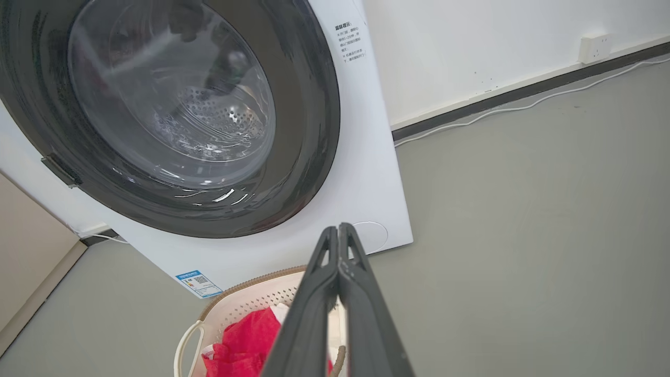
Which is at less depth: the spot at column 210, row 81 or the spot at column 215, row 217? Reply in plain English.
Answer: Of the spot at column 215, row 217 and the spot at column 210, row 81, the one nearer the lens is the spot at column 210, row 81.
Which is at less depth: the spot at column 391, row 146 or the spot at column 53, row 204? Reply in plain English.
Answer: Of the spot at column 53, row 204 and the spot at column 391, row 146, the one nearer the lens is the spot at column 391, row 146.
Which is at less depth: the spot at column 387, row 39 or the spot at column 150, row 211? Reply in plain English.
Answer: Of the spot at column 150, row 211 and the spot at column 387, row 39, the one nearer the lens is the spot at column 150, row 211.
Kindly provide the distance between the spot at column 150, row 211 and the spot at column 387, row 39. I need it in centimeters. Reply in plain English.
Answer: The distance of the spot at column 150, row 211 from the spot at column 387, row 39 is about 75.4 cm.
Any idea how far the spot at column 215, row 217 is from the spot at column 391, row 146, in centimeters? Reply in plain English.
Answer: The actual distance between the spot at column 215, row 217 and the spot at column 391, row 146 is close to 33.8 cm.
